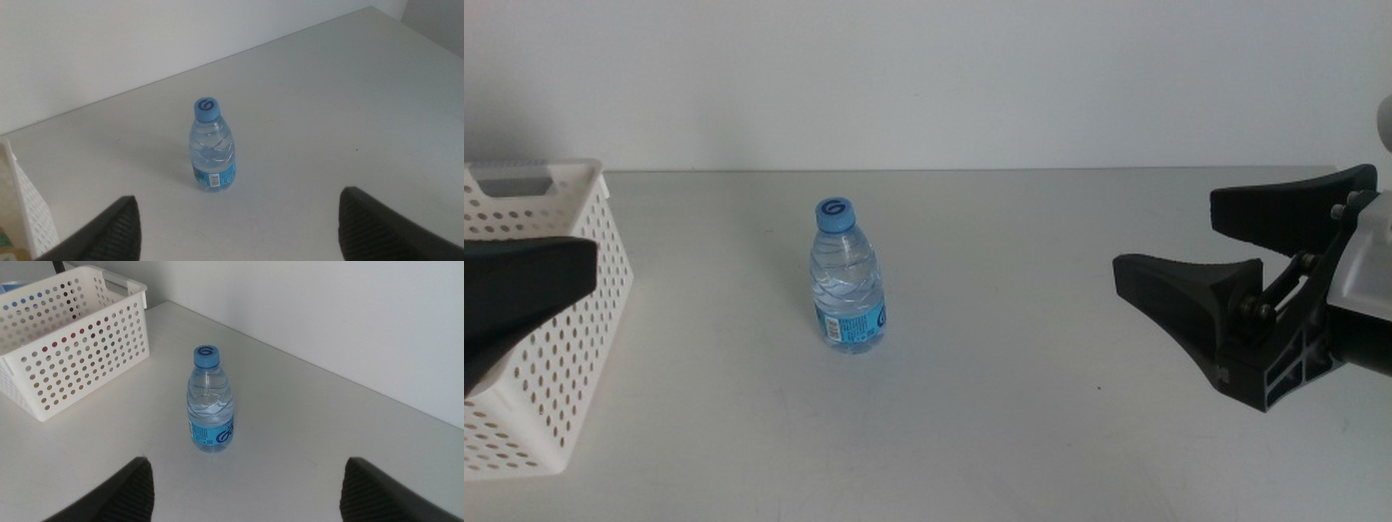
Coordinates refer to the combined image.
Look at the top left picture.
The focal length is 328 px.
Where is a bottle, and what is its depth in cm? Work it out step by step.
Position in the image: (214, 151)
Edges: (189, 147), (233, 141)
Apparent span = sqrt((233 - 189)**2 + (147 - 141)**2) = 44 px
Real span ~ 6.1 cm
Depth = focal length * real span / apparent span = 328 * 6.1 / 44 = 45.5 cm
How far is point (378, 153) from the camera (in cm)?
54.4
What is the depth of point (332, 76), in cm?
68.1
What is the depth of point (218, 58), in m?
0.731
